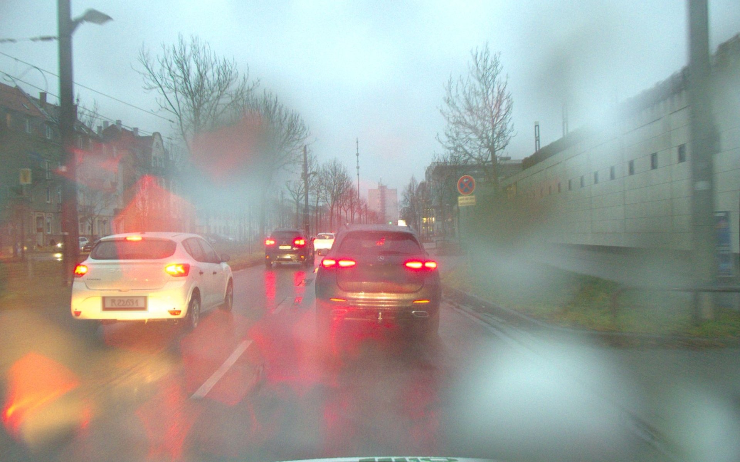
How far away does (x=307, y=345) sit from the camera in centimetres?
824

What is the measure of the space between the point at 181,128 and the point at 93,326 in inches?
654

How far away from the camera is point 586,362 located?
698 centimetres

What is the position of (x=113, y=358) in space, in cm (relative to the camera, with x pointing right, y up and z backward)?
(-351, -167, -832)

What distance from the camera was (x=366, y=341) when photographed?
27.2 feet

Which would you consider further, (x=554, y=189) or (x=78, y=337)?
(x=554, y=189)

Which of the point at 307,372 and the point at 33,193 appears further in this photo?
the point at 33,193

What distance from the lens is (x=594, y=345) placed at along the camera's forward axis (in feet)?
26.0

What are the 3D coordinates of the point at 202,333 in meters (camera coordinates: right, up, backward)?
(-2.39, -1.39, -8.60)

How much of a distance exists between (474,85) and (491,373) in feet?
44.9

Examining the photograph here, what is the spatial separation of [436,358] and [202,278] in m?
3.93

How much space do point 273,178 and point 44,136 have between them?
20271mm

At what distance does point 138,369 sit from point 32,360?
1308mm

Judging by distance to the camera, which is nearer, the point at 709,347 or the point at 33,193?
the point at 709,347

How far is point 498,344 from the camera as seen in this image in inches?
328

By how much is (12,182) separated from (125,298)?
1077 cm

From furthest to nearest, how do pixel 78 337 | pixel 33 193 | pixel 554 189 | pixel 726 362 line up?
pixel 554 189, pixel 33 193, pixel 78 337, pixel 726 362

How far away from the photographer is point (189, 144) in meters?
24.0

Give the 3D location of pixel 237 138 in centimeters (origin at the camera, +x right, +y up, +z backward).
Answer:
(-583, 359, -2624)

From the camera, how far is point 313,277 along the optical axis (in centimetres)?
830

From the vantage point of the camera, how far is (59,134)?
17.3m

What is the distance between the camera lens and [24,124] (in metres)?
16.9

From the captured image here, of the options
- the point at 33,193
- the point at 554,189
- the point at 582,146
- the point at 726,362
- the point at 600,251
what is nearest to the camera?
the point at 726,362
